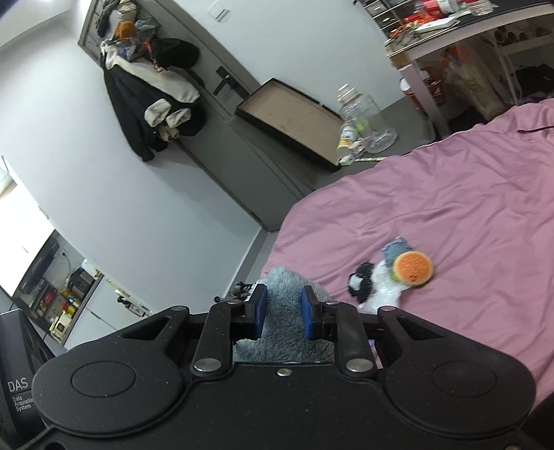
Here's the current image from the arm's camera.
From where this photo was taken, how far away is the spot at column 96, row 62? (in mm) ~1100 millimeters
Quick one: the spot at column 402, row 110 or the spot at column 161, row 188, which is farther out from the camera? the spot at column 161, row 188
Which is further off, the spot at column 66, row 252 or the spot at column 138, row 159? the spot at column 66, row 252
